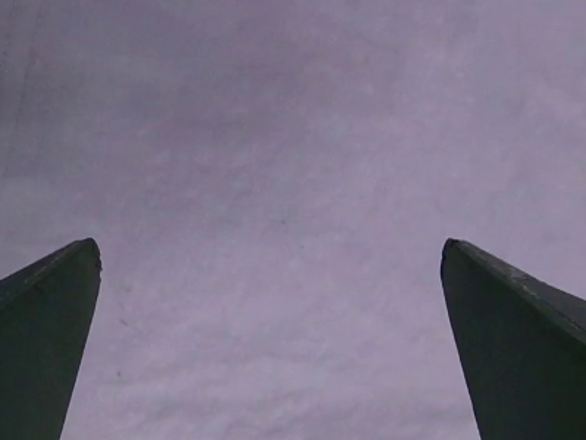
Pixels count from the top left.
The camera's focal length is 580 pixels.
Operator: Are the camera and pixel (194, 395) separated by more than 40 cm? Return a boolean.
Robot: False
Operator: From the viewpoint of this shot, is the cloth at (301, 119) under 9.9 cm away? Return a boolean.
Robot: False
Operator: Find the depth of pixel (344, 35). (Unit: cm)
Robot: 18.4 cm.
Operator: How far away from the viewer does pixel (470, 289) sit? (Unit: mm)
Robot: 131 mm.
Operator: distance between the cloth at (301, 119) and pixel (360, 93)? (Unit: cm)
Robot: 2.3 cm.
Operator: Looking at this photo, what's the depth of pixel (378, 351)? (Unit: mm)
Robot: 252 mm.
